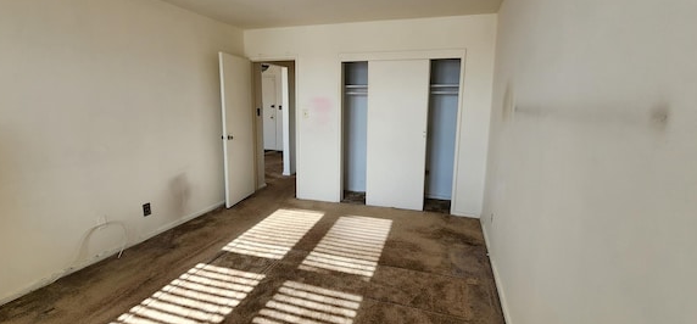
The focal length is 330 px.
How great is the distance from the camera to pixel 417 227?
363 cm

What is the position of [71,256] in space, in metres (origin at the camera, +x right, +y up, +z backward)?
(-2.14, -0.73, -2.46)

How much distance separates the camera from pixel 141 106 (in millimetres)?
2972

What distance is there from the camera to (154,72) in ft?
10.0

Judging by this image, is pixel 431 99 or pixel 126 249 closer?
pixel 126 249

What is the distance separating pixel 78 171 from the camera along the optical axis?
2.46 metres

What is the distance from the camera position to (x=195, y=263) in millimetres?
2695

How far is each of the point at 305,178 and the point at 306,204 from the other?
1.20 feet

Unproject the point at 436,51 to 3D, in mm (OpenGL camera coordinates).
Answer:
(995, 1253, -3793)

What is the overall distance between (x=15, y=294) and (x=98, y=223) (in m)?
0.66

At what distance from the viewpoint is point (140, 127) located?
2.98 metres

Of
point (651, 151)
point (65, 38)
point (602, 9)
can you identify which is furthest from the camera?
point (65, 38)

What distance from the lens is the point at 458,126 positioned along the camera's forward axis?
12.8 feet

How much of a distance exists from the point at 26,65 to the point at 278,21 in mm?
2450

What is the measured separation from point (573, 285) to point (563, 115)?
63 centimetres

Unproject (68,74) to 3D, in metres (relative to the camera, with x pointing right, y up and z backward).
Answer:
(-2.06, 0.64, -2.34)

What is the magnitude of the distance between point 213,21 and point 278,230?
2.54 meters

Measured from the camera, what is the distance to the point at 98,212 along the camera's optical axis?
8.68ft

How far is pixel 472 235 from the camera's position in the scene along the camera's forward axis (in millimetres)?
3448

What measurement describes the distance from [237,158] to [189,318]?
2.46 metres

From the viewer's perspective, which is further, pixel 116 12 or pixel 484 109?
pixel 484 109

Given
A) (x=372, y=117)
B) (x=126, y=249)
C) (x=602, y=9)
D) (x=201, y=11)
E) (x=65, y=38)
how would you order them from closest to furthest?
(x=602, y=9) < (x=65, y=38) < (x=126, y=249) < (x=201, y=11) < (x=372, y=117)

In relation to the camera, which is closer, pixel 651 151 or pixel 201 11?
pixel 651 151
